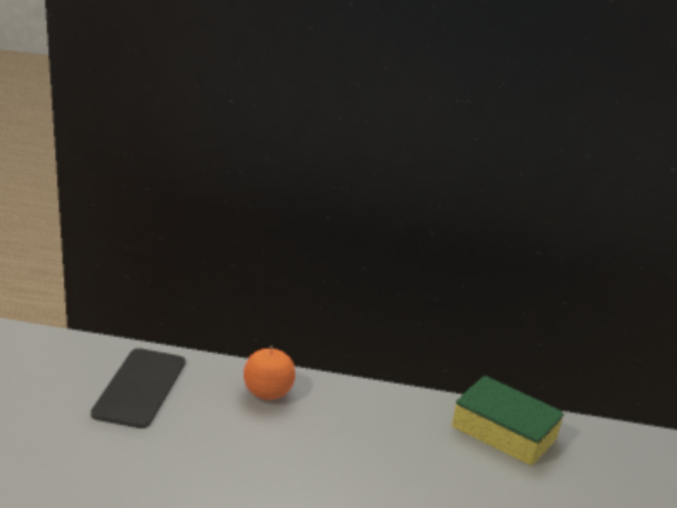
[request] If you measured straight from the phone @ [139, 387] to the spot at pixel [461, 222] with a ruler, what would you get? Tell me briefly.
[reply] Estimated: 0.56 metres.
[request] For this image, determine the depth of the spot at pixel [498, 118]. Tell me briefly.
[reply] It's about 1.36 metres away.
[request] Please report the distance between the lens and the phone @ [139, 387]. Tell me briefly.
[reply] It's 1.11 metres away.
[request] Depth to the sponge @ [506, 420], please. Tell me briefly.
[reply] About 1.07 metres from the camera.
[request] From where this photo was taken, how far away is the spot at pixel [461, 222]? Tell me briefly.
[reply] It's about 1.44 metres away.
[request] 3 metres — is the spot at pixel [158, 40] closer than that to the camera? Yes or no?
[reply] Yes.
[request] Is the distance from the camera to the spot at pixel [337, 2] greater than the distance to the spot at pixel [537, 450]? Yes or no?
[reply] Yes.
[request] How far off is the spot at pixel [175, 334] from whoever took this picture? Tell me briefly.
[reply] The depth is 1.61 metres.
